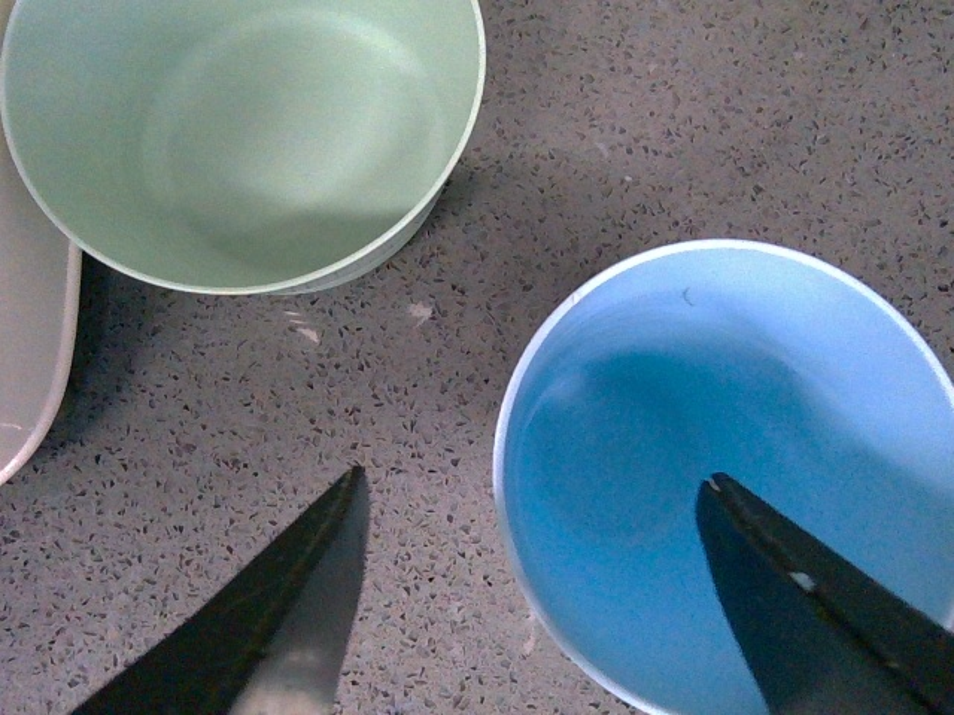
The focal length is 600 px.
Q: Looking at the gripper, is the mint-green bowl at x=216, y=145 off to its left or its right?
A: left
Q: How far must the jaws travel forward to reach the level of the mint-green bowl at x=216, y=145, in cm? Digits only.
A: 12.0
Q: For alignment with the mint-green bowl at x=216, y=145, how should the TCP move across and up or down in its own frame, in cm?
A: 9.1 to the left and 3.6 up
